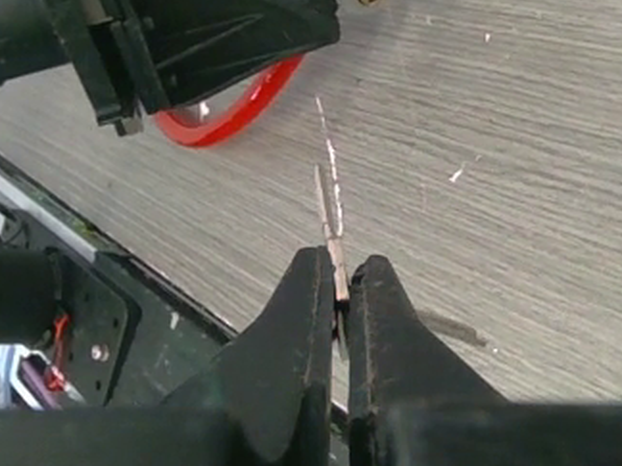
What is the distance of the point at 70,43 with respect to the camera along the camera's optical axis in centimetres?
28.7

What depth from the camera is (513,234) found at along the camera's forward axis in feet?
1.031

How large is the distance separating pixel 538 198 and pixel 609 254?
0.036 meters

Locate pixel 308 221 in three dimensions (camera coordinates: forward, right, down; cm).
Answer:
(40.2, -0.1, -0.6)

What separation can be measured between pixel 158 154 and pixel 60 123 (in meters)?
0.140

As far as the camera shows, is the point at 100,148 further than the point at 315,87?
Yes

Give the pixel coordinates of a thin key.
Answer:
(336, 257)

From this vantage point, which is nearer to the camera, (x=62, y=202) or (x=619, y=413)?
(x=619, y=413)

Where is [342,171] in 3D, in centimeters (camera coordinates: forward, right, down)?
(38.6, 1.5, -2.9)

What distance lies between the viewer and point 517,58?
0.318 m

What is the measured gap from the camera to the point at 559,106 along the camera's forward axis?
11.92 inches

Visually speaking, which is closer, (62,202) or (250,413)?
(250,413)

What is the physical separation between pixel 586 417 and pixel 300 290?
0.292 ft

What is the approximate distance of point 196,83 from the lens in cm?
33.7

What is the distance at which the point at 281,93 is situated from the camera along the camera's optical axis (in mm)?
424

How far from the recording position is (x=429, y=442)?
0.036 m

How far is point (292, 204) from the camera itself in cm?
41.1

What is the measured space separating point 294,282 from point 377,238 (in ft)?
0.797
